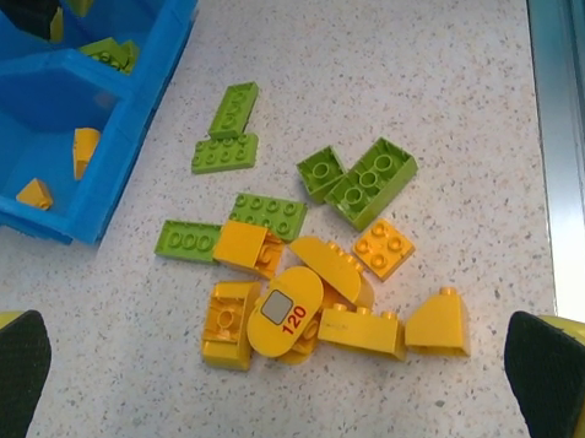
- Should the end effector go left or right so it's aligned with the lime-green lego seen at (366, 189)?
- right
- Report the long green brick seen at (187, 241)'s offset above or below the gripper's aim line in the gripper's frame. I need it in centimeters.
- down: 17.2 cm
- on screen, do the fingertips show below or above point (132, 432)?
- above
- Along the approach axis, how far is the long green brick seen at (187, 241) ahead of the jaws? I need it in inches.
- around 10.4 in
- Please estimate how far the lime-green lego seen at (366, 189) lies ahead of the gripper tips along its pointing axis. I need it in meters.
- around 0.234 m
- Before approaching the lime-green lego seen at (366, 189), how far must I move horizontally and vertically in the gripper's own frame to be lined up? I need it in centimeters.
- right: 6.4 cm, down: 10.1 cm
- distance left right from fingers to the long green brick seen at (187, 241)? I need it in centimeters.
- left: 7.7 cm
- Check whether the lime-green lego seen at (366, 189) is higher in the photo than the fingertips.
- yes
